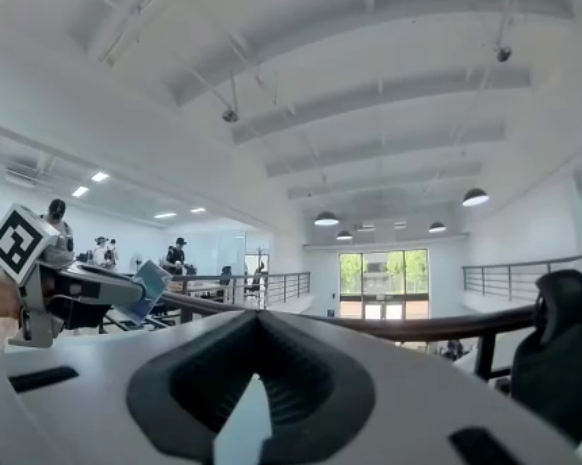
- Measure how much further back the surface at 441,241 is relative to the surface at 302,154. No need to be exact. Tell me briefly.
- 1.3 metres, approximately.
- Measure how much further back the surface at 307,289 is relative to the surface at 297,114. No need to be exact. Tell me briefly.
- 3.1 metres, approximately.
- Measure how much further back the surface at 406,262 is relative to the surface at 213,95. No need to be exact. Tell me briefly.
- 3.6 metres, approximately.
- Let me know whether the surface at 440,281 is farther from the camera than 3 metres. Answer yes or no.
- yes
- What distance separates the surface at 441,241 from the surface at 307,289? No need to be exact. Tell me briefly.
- About 4.5 metres apart.
